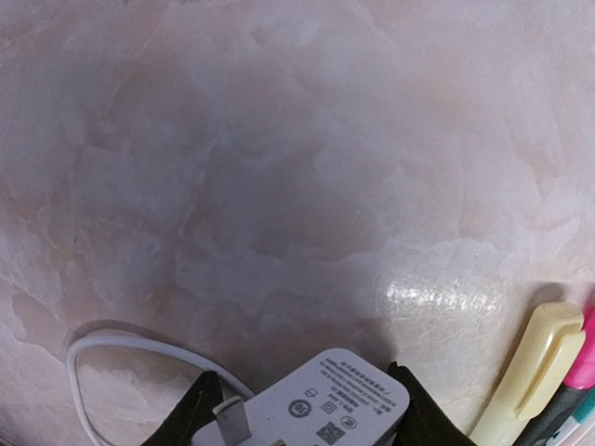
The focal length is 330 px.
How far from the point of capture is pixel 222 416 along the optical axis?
0.063 m

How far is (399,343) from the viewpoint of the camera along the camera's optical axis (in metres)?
0.092

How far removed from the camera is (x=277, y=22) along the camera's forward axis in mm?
67

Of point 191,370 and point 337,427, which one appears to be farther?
point 191,370

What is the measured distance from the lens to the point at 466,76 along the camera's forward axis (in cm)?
7.0

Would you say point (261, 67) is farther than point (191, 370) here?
No

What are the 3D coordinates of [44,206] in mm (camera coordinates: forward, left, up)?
(79, 77, 5)

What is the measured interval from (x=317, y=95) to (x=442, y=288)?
0.062 metres

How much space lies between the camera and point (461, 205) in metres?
0.080

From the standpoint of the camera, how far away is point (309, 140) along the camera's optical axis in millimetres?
75

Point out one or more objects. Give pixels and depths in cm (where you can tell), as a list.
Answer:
- white charger [316, 405]: 7.1 cm
- yellow highlighter [535, 367]: 8.3 cm
- white cable [125, 340]

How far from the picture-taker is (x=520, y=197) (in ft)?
0.260

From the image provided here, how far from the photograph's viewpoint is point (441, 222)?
0.266 feet

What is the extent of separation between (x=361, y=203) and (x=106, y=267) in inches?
2.91

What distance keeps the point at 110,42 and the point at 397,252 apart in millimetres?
94

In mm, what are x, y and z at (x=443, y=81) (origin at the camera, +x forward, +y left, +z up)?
(71, -36, 35)

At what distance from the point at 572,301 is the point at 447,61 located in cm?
9.8
